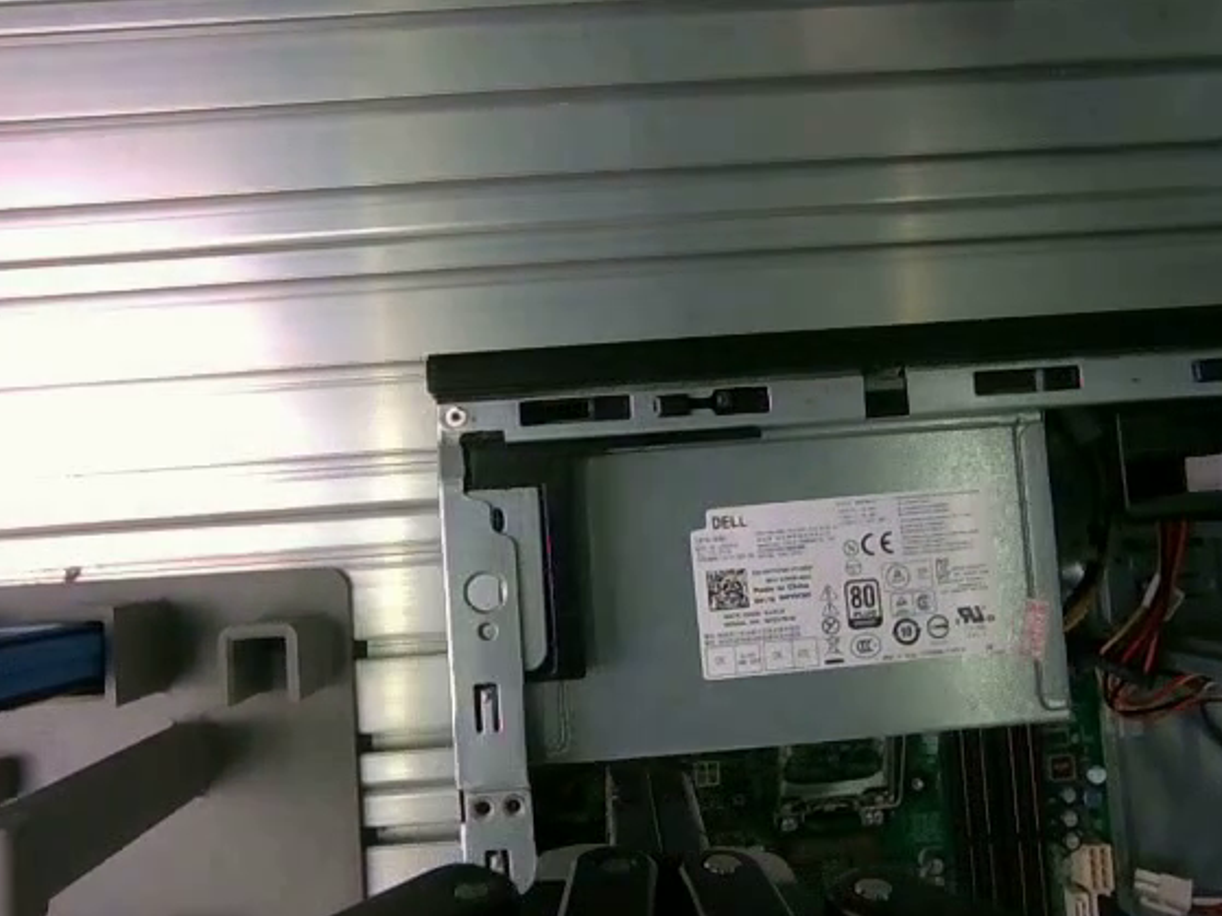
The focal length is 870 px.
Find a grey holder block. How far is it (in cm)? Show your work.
Pixel: (267, 656)
Endpoints: (222, 666), (335, 656)
Span in pixels = √((335 - 222)² + (666 - 656)²) = 113 px
Physical span ≈ 4.5 cm
Distance from the camera = focal length × physical span / span in pixels = 870 × 4.5 / 113 = 34.6 cm
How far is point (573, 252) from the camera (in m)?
0.382
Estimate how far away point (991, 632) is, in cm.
21.7
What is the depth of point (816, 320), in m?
0.383
